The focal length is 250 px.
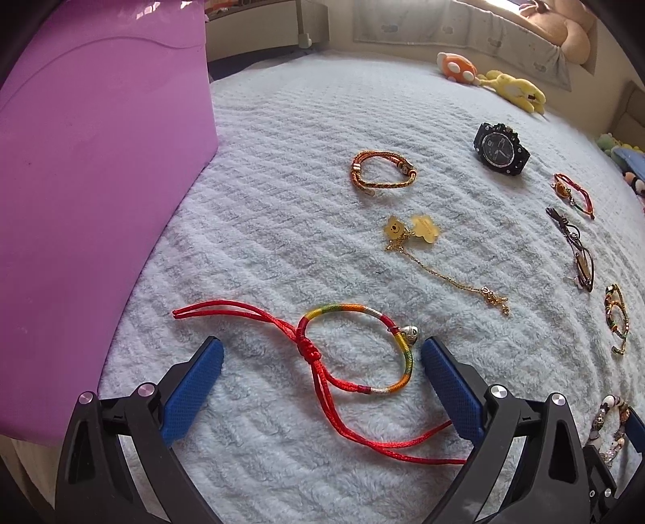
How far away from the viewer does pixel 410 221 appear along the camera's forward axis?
0.15 m

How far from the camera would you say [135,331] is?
0.11 m

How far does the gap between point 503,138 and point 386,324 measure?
234mm

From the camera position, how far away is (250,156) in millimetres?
209

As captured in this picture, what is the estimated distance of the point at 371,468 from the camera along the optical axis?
7.3cm

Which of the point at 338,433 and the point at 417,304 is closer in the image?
the point at 338,433

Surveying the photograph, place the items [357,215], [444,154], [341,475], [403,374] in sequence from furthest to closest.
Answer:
[444,154]
[357,215]
[403,374]
[341,475]

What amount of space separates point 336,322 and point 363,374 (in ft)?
0.09

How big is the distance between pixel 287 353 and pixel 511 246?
158 millimetres

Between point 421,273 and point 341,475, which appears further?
point 421,273

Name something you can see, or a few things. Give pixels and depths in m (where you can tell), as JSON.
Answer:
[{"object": "purple bin", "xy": [92, 181]}, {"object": "red cord bracelet", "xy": [354, 346]}, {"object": "orange braided bracelet", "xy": [381, 173]}, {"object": "pale fleece blanket", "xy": [282, 181], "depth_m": 0.179}]

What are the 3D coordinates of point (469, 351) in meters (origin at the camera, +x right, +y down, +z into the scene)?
(0.069, 0.039, 0.098)

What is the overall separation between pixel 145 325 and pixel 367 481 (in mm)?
136

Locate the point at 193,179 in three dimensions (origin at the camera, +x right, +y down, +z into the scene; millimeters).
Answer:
(-113, -78, 184)

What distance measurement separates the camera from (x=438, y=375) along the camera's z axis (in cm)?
8.5

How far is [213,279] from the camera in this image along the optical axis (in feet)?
0.42

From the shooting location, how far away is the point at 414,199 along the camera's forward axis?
0.533 feet

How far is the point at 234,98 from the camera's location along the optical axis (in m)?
0.34
